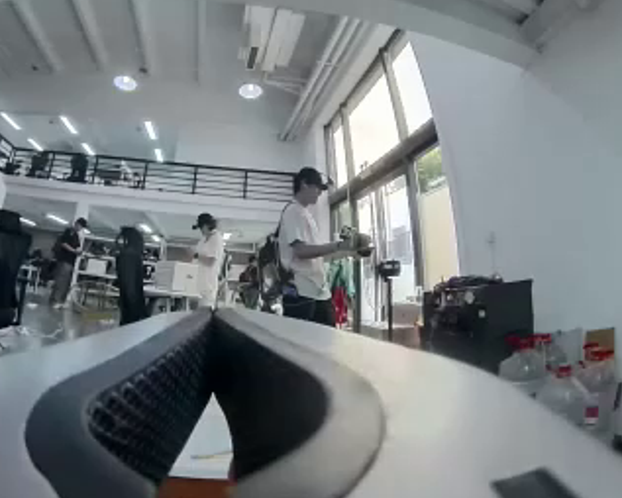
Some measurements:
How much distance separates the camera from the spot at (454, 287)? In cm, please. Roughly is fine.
Approximately 218 cm.

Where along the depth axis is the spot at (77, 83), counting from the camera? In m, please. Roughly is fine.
Approximately 5.13 m.

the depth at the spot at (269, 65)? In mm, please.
Approximately 5421 mm.

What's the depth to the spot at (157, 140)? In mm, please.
Approximately 6410 mm.

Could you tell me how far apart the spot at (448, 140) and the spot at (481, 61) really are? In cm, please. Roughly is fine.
Approximately 87 cm.

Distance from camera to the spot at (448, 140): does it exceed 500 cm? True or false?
False.

